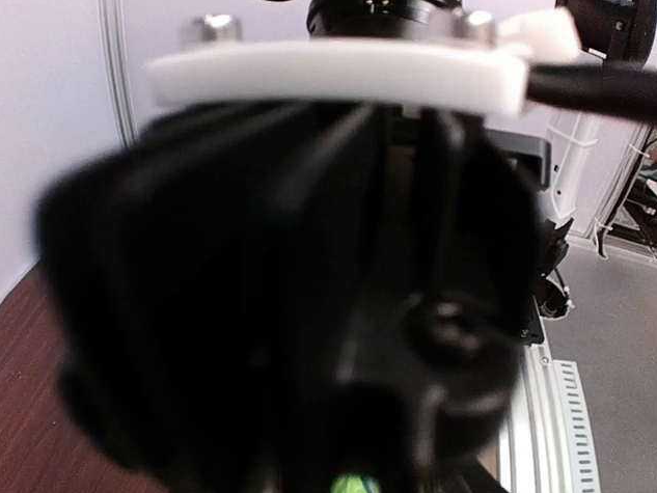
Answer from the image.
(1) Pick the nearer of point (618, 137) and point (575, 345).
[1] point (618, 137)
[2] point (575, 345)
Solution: 2
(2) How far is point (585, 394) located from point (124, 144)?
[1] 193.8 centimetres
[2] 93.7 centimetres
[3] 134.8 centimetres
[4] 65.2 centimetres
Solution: 2
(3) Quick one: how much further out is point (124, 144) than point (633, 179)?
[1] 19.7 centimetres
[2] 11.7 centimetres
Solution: 1
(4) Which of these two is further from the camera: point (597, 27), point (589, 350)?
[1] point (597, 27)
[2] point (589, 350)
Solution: 2
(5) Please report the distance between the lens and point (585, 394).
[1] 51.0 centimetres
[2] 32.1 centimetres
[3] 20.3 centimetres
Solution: 2
